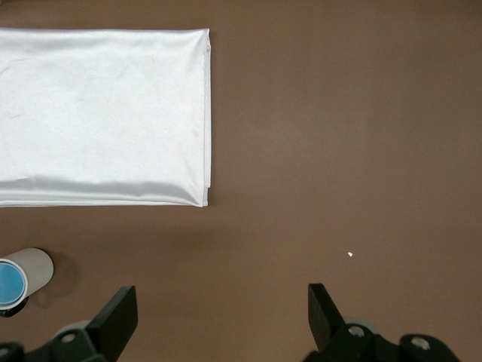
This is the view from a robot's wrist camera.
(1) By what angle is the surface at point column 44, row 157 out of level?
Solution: 3 degrees
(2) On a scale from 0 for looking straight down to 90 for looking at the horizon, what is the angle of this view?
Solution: 3 degrees
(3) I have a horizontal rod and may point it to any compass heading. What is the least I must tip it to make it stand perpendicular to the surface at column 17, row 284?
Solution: 88 degrees
